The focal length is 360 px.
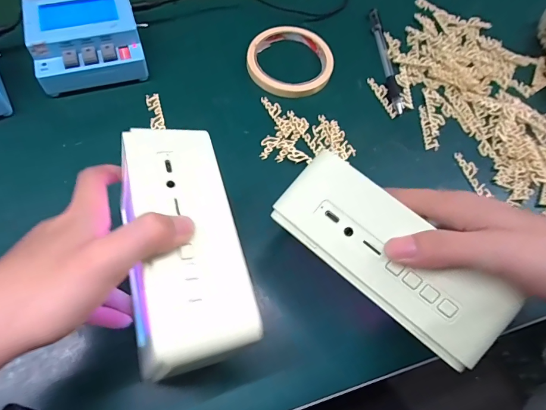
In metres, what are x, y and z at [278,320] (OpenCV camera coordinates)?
(0.004, 0.098, 0.303)

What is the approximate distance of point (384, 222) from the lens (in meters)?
0.21

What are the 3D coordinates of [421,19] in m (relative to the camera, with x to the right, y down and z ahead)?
(0.181, -0.227, 0.451)

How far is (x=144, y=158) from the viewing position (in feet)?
0.67

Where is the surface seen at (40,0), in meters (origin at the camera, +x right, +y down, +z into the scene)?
(-0.230, -0.202, 0.336)

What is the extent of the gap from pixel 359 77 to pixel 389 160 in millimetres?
108

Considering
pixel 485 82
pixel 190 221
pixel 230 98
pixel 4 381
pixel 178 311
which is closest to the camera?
pixel 178 311

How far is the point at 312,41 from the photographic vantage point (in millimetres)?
407

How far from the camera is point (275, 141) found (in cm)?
35.1

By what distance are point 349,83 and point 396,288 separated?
26.7 cm

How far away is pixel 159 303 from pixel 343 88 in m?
0.32

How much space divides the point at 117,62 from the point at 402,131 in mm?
297

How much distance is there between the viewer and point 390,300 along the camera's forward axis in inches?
8.01

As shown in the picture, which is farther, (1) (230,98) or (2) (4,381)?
(1) (230,98)

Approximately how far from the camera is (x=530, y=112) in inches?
15.75

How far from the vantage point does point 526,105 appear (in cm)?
40.2

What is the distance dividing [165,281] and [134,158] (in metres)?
0.08

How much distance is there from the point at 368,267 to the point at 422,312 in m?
0.04

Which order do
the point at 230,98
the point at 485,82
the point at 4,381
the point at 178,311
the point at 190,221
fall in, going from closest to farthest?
the point at 178,311
the point at 190,221
the point at 4,381
the point at 230,98
the point at 485,82

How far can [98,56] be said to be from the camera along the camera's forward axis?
0.33 meters

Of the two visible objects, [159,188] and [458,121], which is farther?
[458,121]

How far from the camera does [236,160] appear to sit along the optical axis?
1.122ft

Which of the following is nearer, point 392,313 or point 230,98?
point 392,313
